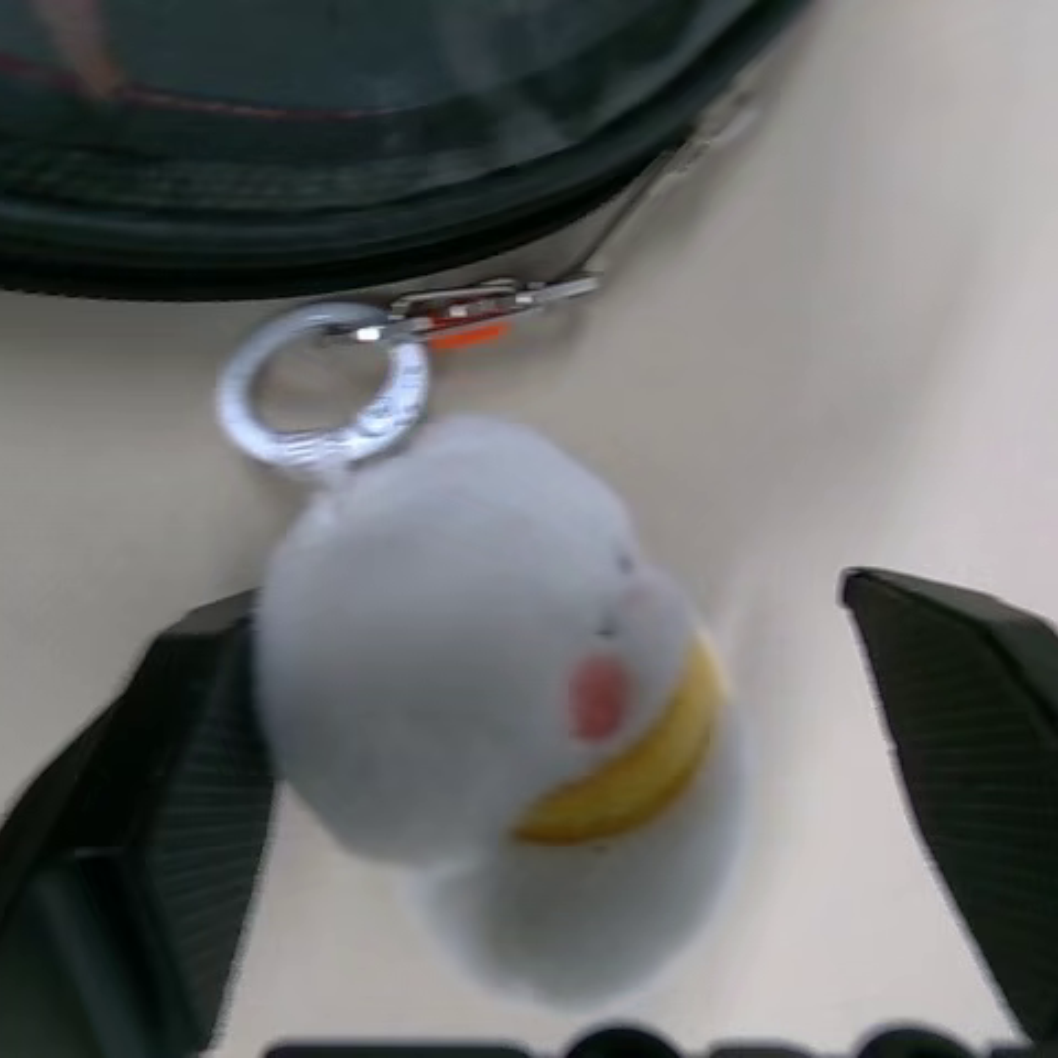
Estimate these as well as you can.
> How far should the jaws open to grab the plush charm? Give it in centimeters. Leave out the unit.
4.0
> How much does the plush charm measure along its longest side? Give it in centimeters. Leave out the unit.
6.3
